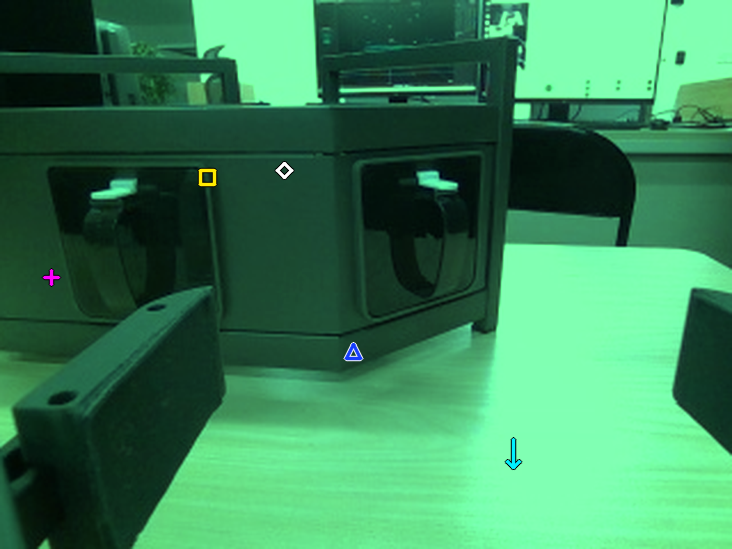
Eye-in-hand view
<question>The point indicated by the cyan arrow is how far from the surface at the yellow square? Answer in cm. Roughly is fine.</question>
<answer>20</answer>
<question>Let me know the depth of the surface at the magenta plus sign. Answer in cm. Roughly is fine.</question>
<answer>30</answer>
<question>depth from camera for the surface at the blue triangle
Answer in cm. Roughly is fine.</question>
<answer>28</answer>
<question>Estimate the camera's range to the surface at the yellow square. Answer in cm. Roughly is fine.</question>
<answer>26</answer>
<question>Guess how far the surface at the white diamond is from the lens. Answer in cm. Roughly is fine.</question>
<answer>25</answer>
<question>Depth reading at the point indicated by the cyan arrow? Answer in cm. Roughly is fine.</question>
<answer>20</answer>
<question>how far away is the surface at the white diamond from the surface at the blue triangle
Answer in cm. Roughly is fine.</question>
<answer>10</answer>
